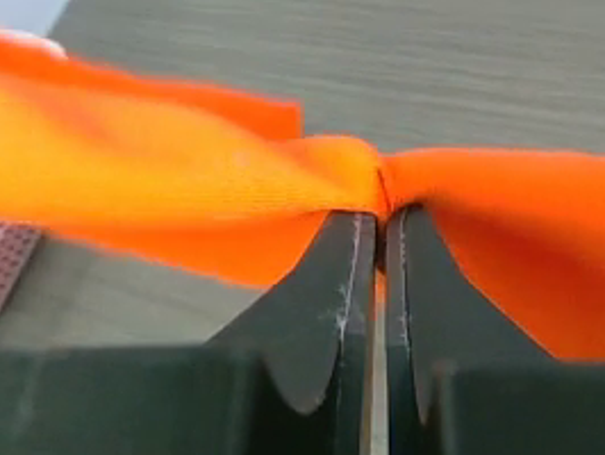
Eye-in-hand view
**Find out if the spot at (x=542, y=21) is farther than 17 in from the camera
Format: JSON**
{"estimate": true}

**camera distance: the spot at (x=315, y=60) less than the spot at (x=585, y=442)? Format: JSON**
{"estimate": false}

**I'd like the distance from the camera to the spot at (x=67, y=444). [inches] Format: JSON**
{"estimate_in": 1.4}

